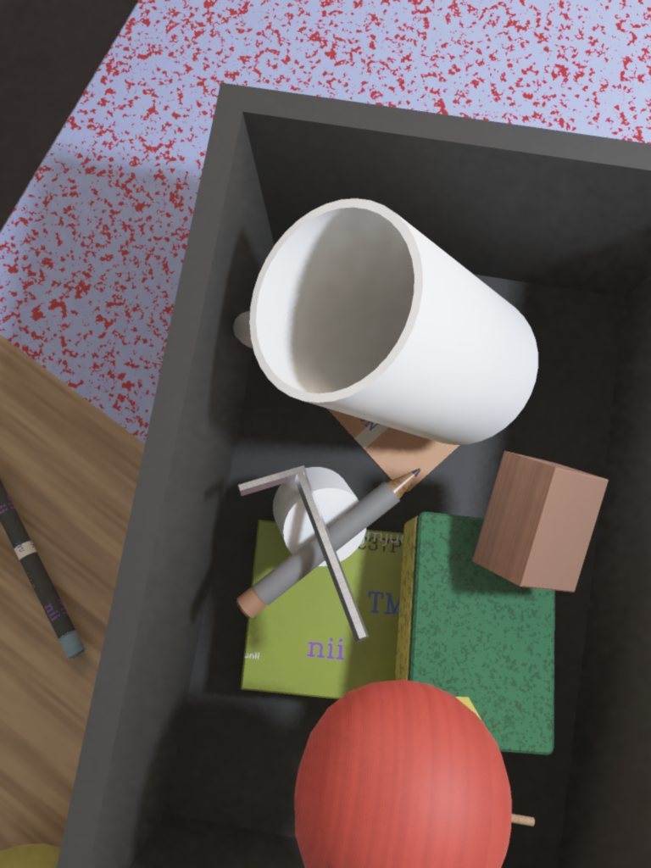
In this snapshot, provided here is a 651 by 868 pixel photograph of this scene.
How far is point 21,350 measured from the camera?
14.85 inches

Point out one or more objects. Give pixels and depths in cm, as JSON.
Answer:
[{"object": "pen", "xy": [313, 549], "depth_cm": 29.0}, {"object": "sponge", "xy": [476, 632], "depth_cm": 28.7}]

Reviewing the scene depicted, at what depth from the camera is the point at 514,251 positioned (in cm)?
33.9

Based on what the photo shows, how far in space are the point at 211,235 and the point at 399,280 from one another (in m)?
0.089

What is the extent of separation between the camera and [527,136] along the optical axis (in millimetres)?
259

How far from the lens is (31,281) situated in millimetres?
383

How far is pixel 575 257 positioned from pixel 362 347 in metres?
0.107

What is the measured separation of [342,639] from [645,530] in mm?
135

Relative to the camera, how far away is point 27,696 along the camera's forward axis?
35.1cm

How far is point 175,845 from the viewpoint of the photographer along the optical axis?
0.307 metres

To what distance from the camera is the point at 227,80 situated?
0.397m

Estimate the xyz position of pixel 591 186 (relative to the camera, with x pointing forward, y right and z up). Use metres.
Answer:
(0.272, 0.099, 0.092)

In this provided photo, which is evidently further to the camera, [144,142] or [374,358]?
[144,142]

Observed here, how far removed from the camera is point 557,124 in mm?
388

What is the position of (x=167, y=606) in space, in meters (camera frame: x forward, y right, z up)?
(0.274, -0.059, -0.064)

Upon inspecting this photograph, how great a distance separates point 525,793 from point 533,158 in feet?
0.898

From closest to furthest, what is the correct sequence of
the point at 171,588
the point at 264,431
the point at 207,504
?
the point at 171,588, the point at 207,504, the point at 264,431

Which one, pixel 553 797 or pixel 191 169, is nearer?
pixel 553 797
